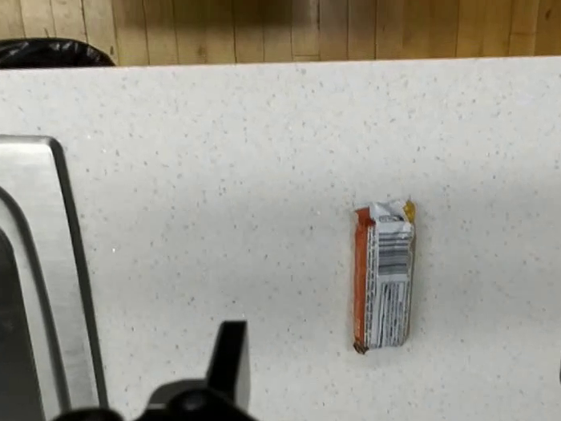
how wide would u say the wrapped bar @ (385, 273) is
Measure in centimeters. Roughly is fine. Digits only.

4

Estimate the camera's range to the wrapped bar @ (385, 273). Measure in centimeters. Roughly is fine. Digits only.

43

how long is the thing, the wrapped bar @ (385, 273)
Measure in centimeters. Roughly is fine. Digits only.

11

